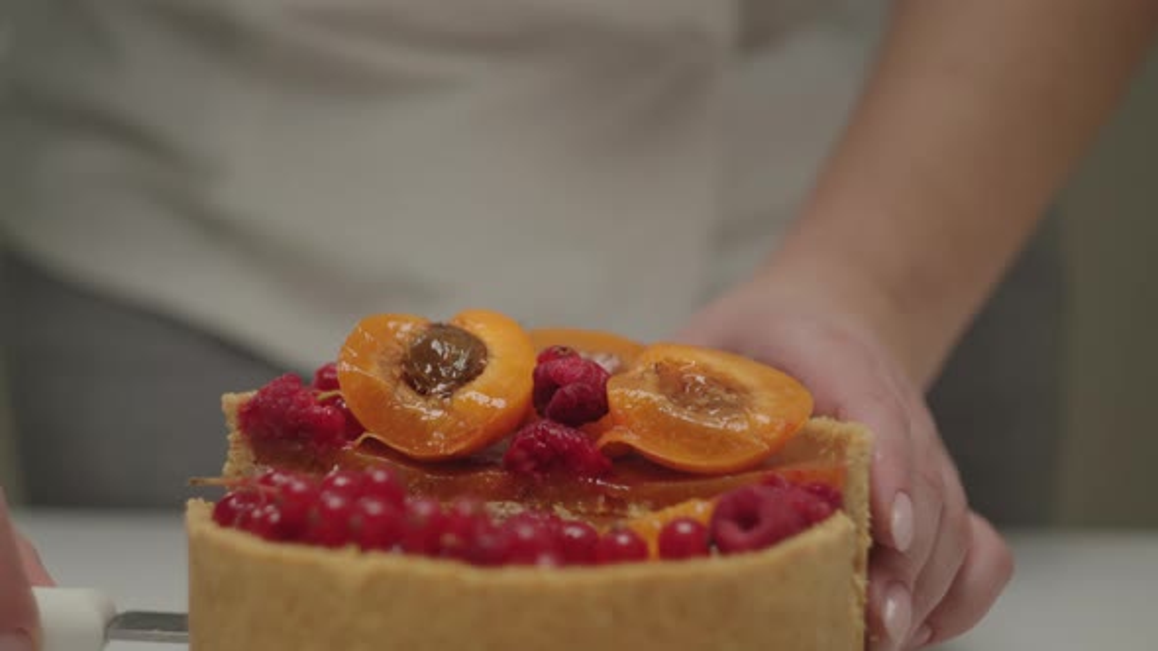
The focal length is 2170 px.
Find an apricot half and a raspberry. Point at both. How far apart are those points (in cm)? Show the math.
Apricot half: at (703, 408), depth ≈ 48.4 cm
Raspberry: at (291, 414), depth ≈ 49.4 cm
Difference in the image plane ≈ 9.3 cm
Depth difference = 49.4 - 48.4 = 1.0 cm
Total distance = √(difference in the image plane² + depth difference²) = √(9.3² + 1.0²) = 9.4 cm
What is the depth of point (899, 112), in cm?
67.3
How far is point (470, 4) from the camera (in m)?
0.689
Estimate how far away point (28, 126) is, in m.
0.728
